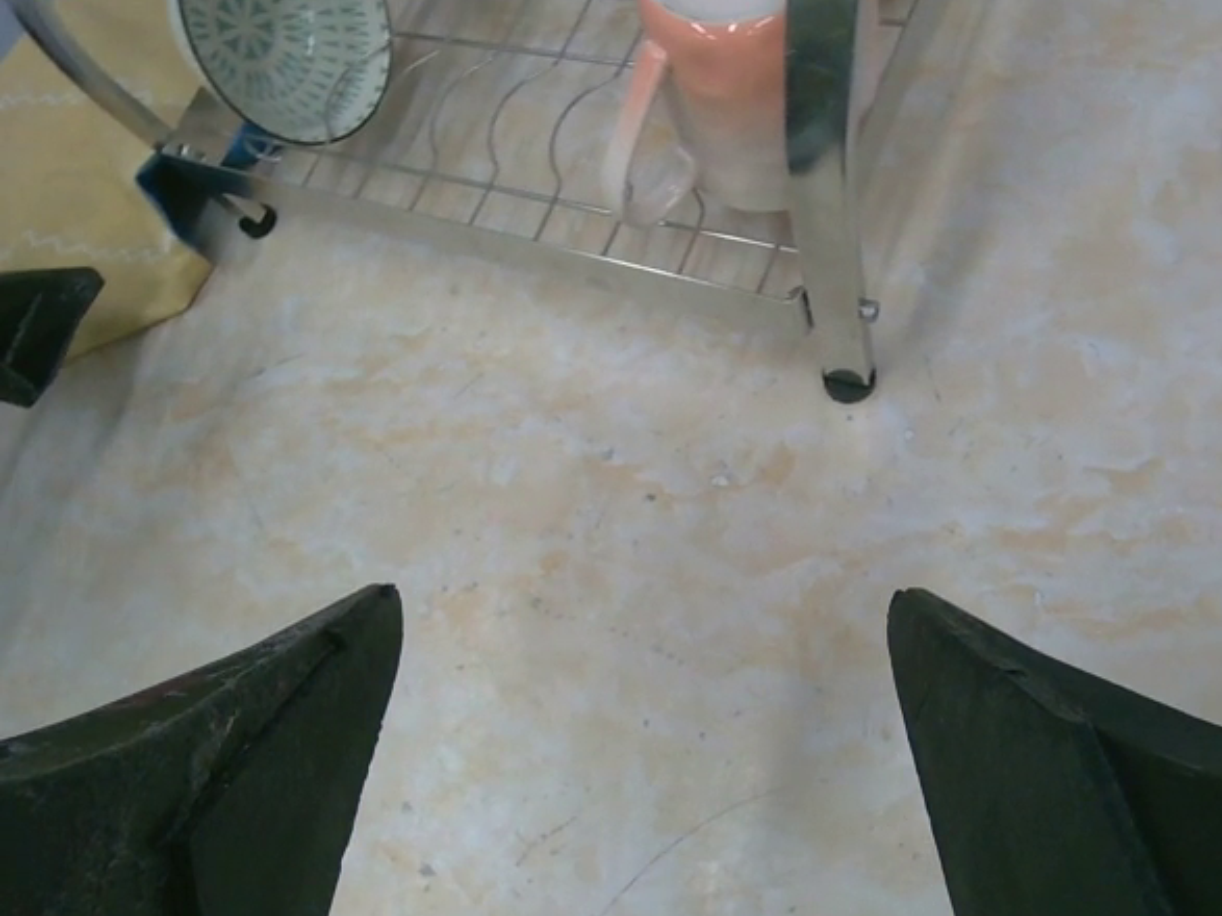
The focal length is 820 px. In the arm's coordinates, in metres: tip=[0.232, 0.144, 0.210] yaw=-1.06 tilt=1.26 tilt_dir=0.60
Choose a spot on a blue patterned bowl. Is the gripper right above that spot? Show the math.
Blue patterned bowl: pixel (298, 57)
Where the gripper would land: (786, 717)
Error right in the picture ~ -0.235 m
Error up in the picture ~ 0.347 m
Picture right, in the arm's axes = (cos(yaw), sin(yaw)) = (cos(-1.06), sin(-1.06)) = (0.489, -0.872)
Picture up, in the arm's axes = (-sin(yaw), cos(yaw)) = (0.872, 0.489)
Move = error right * picture right + error up * picture up = -0.235 * (0.489, -0.872) + 0.347 * (0.872, 0.489) = (0.188, 0.375) m
New position = tip + move = (0.232, 0.144) + (0.188, 0.375) = (0.420, 0.519) m
Distance to move = sqrt(0.188**2 + 0.375**2) = 0.419 m
Lined up (within 0.02 m)? 0.419 >= 0.02, so no
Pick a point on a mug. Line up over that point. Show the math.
Mug: pixel (715, 42)
Where the gripper would land: (786, 717)
Error right in the picture ~ 0.006 m, after correcting for the viewing angle (in raw pixels, the point is left of the landing spot)
Error up in the picture ~ 0.202 m
Picture right, in the arm's axes = (cos(yaw), sin(yaw)) = (cos(-1.06), sin(-1.06)) = (0.489, -0.872)
Picture up, in the arm's axes = (-sin(yaw), cos(yaw)) = (0.872, 0.489)
Move = error right * picture right + error up * picture up = 0.006 * (0.489, -0.872) + 0.202 * (0.872, 0.489) = (0.179, 0.094) m
New position = tip + move = (0.232, 0.144) + (0.179, 0.094) = (0.411, 0.238) m
Distance to move = sqrt(0.179**2 + 0.094**2) = 0.202 m
Lined up to begin with (within 0.02 m)? 0.202 >= 0.02, so no
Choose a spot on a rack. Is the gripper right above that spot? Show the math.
Rack: pixel (479, 153)
Where the gripper would land: (786, 717)
Error right in the picture ~ -0.157 m
Error up in the picture ~ 0.319 m
Picture right, in the arm's axes = (cos(yaw), sin(yaw)) = (cos(-1.06), sin(-1.06)) = (0.489, -0.872)
Picture up, in the arm's axes = (-sin(yaw), cos(yaw)) = (0.872, 0.489)
Move = error right * picture right + error up * picture up = -0.157 * (0.489, -0.872) + 0.319 * (0.872, 0.489) = (0.201, 0.293) m
New position = tip + move = (0.232, 0.144) + (0.201, 0.293) = (0.433, 0.437) m
Distance to move = sqrt(0.201**2 + 0.293**2) = 0.355 m
Lined up (within 0.02 m)? 0.355 >= 0.02, so no
